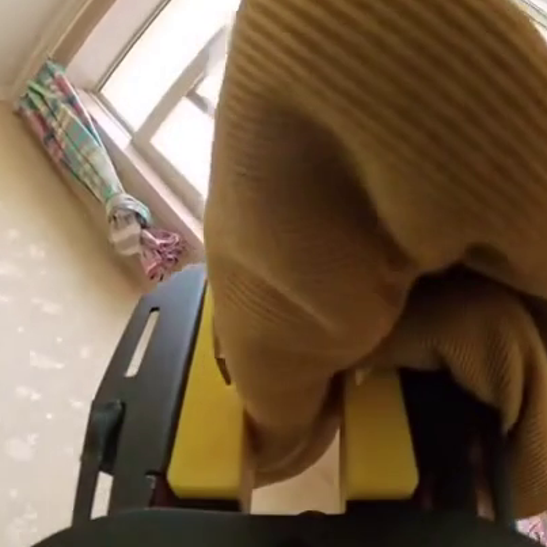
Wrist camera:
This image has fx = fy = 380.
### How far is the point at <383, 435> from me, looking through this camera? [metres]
0.067

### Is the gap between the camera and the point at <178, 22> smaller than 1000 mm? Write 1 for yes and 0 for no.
0

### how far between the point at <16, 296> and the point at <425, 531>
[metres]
1.129

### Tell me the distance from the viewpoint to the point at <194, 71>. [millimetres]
1557

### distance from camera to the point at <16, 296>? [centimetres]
91.1

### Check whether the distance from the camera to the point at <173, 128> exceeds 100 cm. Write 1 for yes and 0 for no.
1

